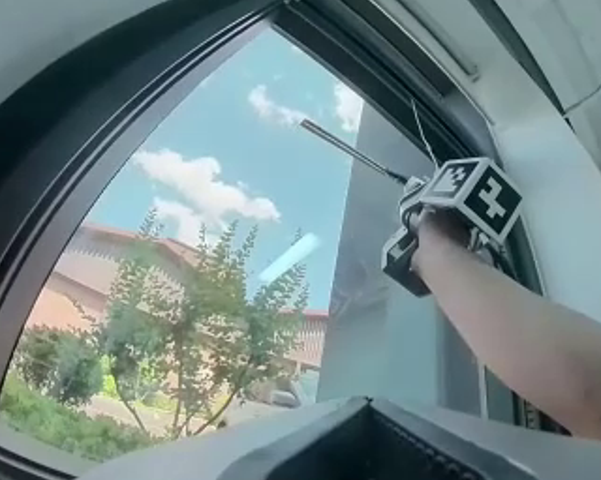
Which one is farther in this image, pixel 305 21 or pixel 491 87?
pixel 491 87

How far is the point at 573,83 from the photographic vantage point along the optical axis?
3.511ft

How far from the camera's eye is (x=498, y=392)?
0.384 metres

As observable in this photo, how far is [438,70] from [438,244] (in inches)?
46.33

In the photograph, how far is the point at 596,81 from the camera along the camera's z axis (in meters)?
1.006

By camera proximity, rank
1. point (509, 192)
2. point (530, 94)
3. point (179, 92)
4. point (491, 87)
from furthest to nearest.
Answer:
point (491, 87)
point (530, 94)
point (179, 92)
point (509, 192)

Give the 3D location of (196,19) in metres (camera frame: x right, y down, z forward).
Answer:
(-0.130, -0.252, 0.287)

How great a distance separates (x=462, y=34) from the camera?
3.128 ft

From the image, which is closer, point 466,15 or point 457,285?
point 457,285

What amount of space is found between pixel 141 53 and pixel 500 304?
1.293 ft

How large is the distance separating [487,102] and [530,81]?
18.7cm

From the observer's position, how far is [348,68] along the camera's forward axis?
57.6cm

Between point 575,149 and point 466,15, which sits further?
point 466,15

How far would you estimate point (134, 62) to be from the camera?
223mm

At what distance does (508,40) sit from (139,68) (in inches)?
60.90

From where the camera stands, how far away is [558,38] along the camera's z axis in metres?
0.958

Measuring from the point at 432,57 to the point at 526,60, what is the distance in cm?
84.7

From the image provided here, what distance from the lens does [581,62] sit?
98.3 centimetres

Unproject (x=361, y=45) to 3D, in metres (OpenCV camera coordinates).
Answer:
(0.111, -0.415, 0.533)

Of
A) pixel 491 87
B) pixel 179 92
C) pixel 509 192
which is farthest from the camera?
pixel 491 87

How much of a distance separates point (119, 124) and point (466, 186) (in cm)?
30.6

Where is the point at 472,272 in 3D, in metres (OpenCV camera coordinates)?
(0.163, 0.030, 0.236)

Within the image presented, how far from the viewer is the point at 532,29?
87.2 centimetres
